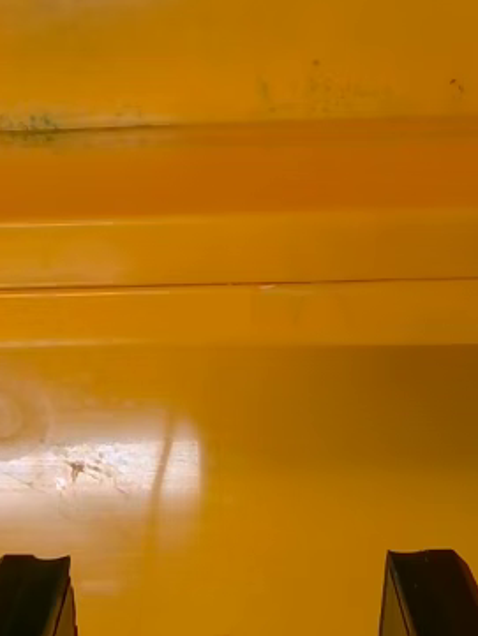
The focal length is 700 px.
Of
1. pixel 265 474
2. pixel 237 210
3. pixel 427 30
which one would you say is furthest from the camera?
pixel 265 474

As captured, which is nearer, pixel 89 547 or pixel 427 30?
pixel 427 30

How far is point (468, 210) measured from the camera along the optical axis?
0.133m

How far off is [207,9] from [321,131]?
0.045 m

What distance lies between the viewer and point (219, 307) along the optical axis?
0.471 ft

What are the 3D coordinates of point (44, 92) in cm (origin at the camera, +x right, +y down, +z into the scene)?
(-5.4, -6.3, 18.7)

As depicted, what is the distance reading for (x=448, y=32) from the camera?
17.7 centimetres

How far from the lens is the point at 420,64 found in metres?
0.181

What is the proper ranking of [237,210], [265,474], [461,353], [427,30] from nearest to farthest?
[237,210] < [427,30] < [461,353] < [265,474]

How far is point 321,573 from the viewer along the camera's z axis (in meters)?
0.264

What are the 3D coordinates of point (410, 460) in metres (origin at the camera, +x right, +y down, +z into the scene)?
(0.058, 0.048, 0.240)

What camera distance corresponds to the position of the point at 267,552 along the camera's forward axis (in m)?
0.261

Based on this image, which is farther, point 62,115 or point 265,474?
point 265,474

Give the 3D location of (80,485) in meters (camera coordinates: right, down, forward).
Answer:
(-0.056, 0.058, 0.249)

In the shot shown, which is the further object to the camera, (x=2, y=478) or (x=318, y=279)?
(x=2, y=478)

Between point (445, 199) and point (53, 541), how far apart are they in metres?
0.196

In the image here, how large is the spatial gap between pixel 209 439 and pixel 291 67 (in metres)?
0.124

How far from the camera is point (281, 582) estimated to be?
26.7 cm

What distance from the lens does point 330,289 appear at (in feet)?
0.463

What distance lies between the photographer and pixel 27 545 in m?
0.263

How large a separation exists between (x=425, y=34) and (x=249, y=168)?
6.4cm

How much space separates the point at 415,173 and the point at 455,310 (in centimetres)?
3.3

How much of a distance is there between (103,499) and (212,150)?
0.137m
